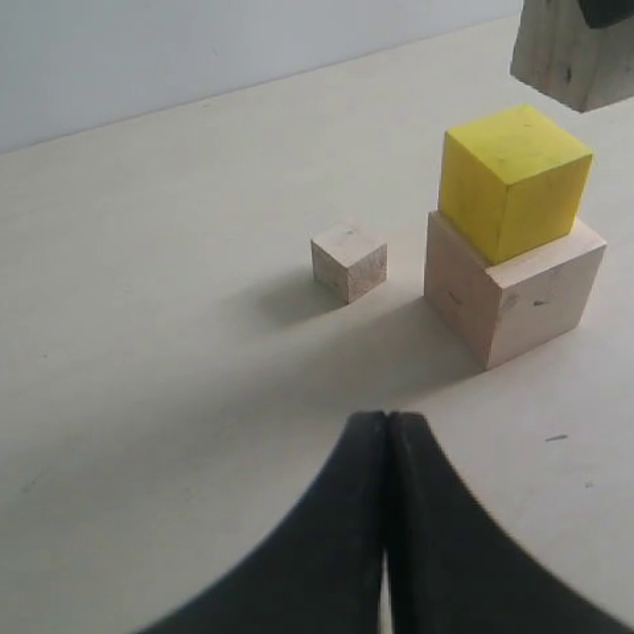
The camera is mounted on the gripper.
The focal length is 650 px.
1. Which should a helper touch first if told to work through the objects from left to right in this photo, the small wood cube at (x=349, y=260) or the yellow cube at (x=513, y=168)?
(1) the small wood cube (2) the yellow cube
1
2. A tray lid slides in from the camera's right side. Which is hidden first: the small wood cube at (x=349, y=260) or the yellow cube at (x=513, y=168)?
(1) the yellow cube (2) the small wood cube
1
